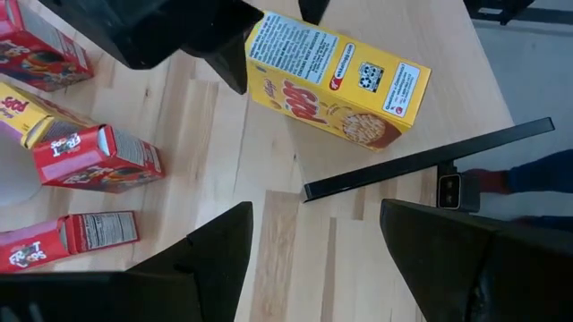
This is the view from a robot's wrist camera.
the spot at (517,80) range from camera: 1.300 metres
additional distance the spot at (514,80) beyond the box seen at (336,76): 1.108 metres
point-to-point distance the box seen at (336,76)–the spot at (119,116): 0.349 metres
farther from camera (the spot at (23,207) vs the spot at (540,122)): The spot at (23,207)
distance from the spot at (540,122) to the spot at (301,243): 0.282 metres
